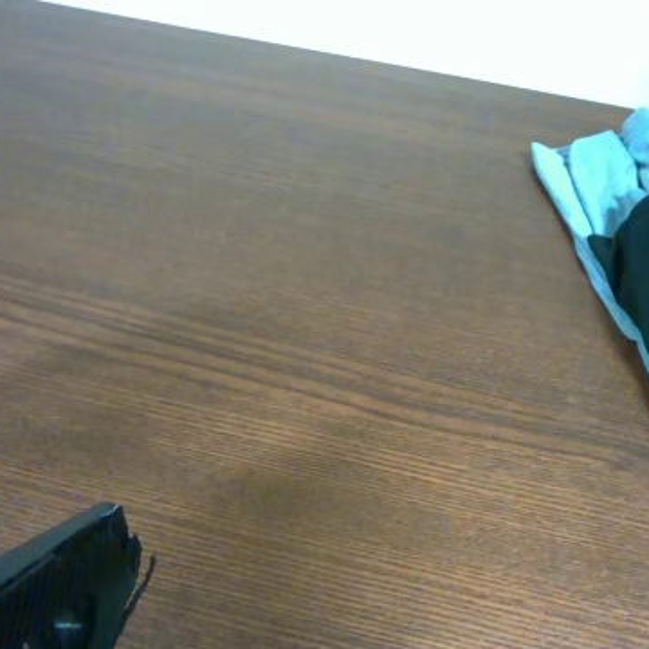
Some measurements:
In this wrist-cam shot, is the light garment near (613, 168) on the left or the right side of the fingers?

Should be right.

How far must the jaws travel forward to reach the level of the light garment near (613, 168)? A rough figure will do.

Around 38 centimetres to go.

